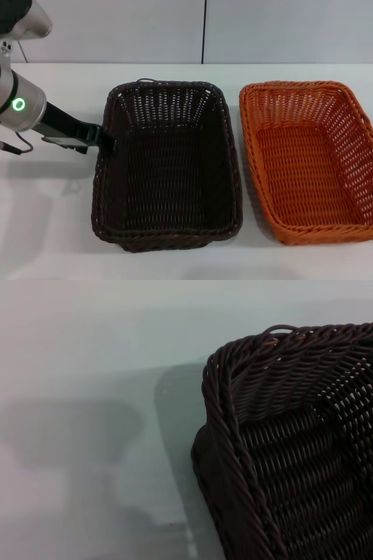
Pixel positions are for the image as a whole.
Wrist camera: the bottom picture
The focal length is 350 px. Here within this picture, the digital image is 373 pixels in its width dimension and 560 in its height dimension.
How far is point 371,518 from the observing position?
341mm

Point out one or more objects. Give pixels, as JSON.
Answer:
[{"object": "brown basket", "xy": [280, 455]}]
